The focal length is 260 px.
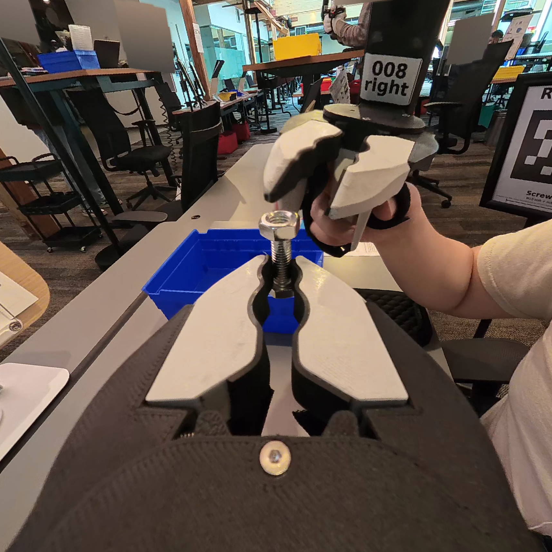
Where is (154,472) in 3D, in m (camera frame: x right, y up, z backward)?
(-0.022, -0.036, -0.049)

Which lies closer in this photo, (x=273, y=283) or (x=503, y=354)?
(x=273, y=283)

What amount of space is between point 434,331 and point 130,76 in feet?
9.897

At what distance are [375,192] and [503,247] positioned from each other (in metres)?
0.296

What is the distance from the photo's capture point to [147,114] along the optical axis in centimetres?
279.9

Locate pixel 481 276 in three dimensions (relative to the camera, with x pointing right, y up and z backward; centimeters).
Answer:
(26.3, -0.1, -32.3)

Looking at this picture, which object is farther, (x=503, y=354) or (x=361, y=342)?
(x=503, y=354)

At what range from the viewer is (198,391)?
6.6cm

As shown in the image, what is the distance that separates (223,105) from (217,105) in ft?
10.866

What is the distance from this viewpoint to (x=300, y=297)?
99mm

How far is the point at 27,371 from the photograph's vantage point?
1.501 feet

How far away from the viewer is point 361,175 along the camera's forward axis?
0.384 feet

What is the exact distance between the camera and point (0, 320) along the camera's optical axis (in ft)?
1.123

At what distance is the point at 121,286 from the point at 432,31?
0.687 metres

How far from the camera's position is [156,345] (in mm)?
80

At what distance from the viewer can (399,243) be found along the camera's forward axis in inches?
11.68

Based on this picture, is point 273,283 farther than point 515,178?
No

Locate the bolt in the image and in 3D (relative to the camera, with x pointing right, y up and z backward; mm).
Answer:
(281, 265), at (3, 5, -124)

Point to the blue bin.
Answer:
(208, 278)
